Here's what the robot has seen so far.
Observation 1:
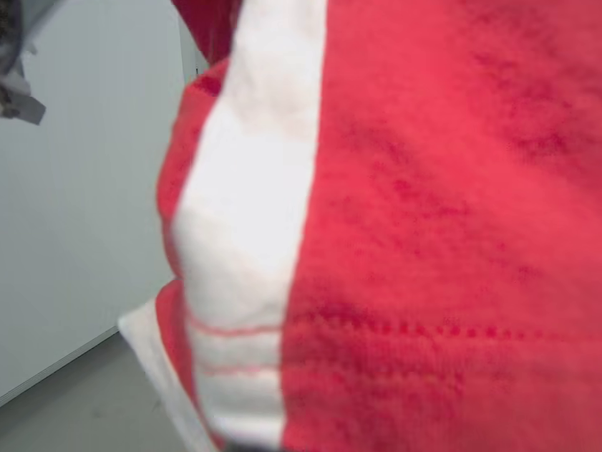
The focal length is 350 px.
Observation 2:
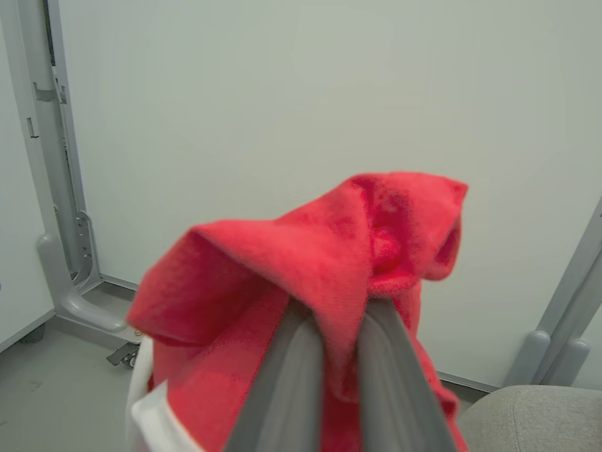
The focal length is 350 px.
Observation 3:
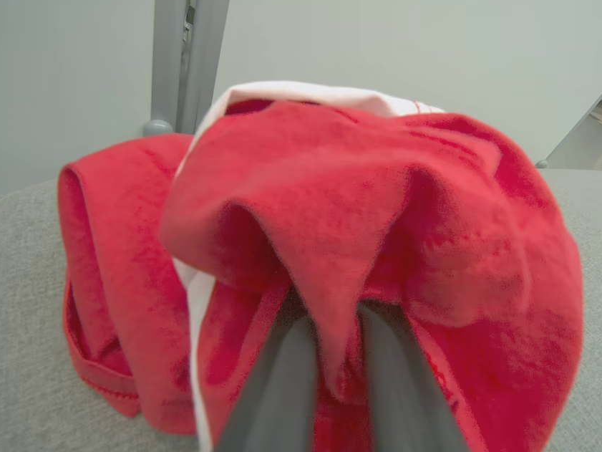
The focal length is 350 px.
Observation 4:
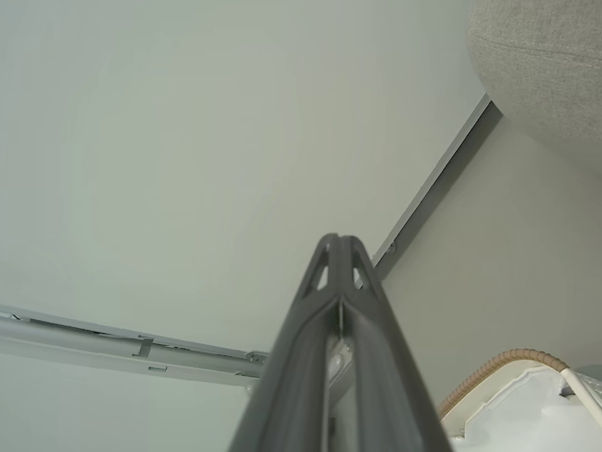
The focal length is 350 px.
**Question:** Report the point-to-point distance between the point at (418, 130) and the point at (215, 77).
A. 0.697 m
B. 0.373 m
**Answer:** B

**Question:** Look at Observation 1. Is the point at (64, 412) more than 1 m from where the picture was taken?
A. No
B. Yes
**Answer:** A

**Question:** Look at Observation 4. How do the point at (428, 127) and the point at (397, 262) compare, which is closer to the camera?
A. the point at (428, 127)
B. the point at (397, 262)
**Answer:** A

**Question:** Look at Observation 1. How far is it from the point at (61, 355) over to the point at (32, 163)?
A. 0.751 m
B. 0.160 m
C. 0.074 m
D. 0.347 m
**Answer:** D

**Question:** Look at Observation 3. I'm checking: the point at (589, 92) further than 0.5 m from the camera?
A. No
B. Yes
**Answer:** B

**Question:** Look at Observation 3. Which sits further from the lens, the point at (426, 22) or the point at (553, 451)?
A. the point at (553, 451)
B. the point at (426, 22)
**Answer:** B

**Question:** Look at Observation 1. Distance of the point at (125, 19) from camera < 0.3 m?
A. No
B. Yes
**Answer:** A

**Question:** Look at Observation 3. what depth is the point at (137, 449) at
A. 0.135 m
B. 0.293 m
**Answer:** A

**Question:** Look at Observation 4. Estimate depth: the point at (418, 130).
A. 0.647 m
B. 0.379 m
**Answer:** A

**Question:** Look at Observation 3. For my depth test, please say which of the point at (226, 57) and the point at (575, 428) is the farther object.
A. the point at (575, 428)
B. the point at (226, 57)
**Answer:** B

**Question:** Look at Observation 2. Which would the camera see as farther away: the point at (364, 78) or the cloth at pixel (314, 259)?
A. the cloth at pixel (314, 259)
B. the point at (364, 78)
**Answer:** B

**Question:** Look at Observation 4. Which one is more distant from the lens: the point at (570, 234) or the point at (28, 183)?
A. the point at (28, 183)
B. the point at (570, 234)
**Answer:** A

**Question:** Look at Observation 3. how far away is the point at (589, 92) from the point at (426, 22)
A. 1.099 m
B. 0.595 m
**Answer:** B

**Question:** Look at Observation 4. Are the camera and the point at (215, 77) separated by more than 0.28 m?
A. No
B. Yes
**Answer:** B

